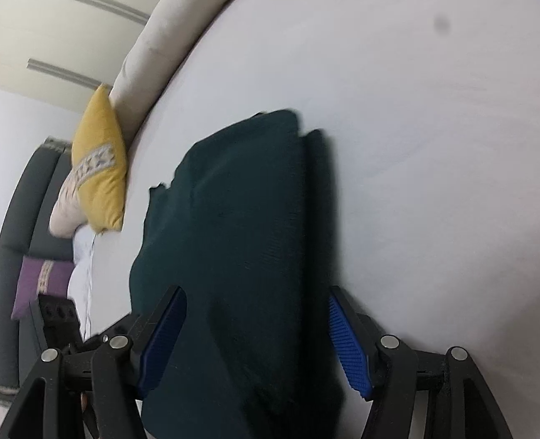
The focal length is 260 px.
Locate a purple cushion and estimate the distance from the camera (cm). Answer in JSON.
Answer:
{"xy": [38, 287], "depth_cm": 92.5}

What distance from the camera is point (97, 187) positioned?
51.0 cm

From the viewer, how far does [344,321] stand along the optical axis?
0.289ft

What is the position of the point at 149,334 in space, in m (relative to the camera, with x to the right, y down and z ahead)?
(-0.040, 0.039, 0.073)

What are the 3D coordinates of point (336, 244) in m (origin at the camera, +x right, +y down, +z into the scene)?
(0.034, 0.013, 0.129)

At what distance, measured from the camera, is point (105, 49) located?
1.41 m

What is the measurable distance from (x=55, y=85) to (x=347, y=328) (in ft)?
8.79

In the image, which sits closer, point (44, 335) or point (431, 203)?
point (431, 203)

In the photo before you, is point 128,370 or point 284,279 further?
point 284,279

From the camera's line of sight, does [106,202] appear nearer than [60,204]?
Yes

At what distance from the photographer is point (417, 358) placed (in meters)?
0.06

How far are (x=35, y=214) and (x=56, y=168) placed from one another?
0.40 meters

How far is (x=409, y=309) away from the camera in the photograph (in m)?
0.10

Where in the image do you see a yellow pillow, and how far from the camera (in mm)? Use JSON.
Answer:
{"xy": [103, 166], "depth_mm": 511}

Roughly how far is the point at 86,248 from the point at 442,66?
128.3 cm

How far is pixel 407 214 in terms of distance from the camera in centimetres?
10.7

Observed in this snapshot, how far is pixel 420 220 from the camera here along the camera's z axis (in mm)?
102

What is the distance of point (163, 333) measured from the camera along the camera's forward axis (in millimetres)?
81

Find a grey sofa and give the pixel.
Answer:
(11, 249)

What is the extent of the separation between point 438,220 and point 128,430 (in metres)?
0.13
